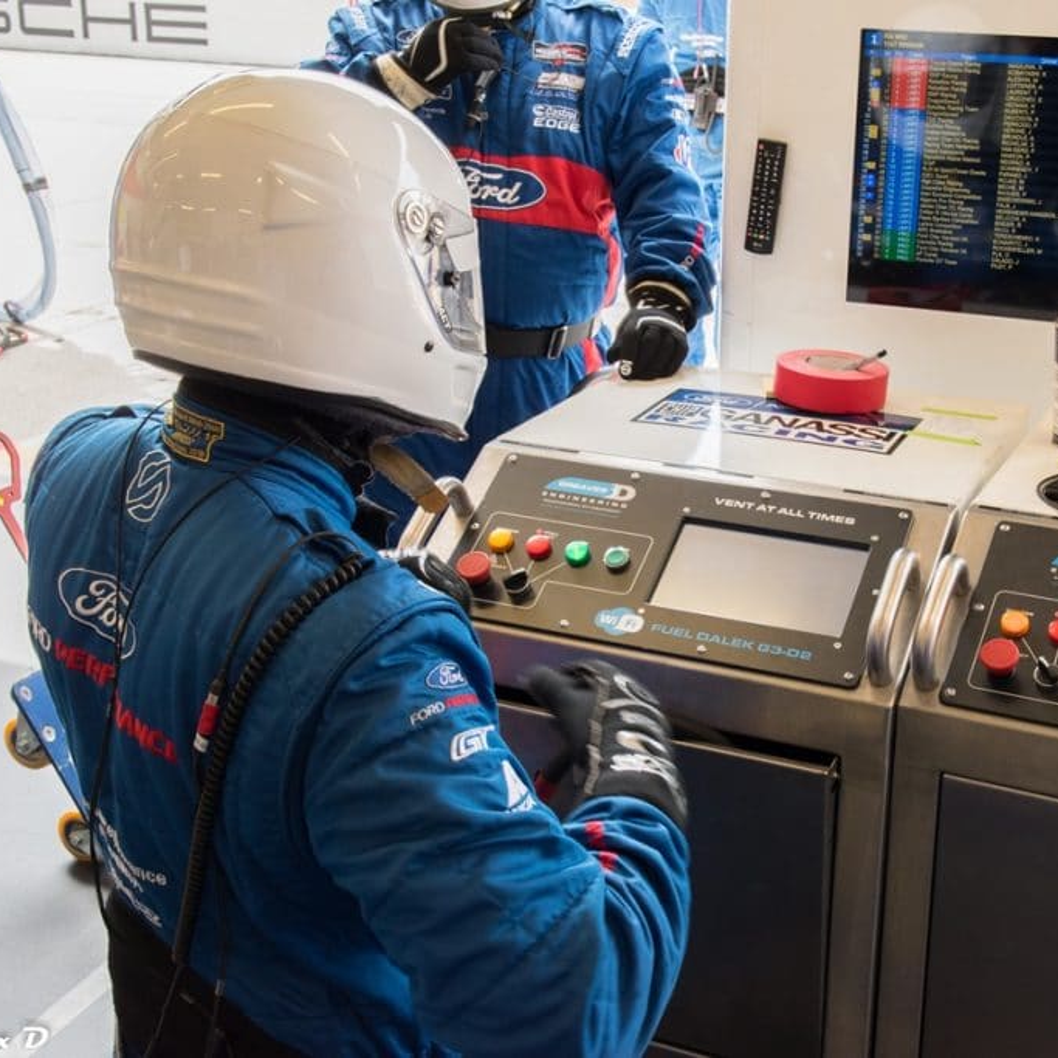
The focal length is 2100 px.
Q1. i need the depth for the black racing glove at 612,735
(Unit: m) A rough figure will do.
A1. 1.9

Q2. Is the black coiled cable at 230,741 or the spot at 925,254 the nearer one?
A2. black coiled cable at 230,741

Q3. how far away is the spot at 925,254 from the black racing glove at 612,735
(Unit: m) A rough figure will do.
A3. 1.3

Q4. What's the range from the camera to the spot at 854,697 in m? A rough figure will do.
A4. 2.2

Q5. The white helmet at 302,245 — depth in m? A rough figure will do.
A5. 1.7

Q6. Would you say the spot at 205,868 lies more than 0.9 meters from where the camera is? (yes/no)
A6. Yes.

Q7. Say the depth of the spot at 259,239. (Unit: m) A rough figure will do.
A7. 1.7

Q8. what is distance between the white helmet at 302,245 and the black coiled cable at 230,741
(Unit: m) A rough figure will do.
A8. 0.4

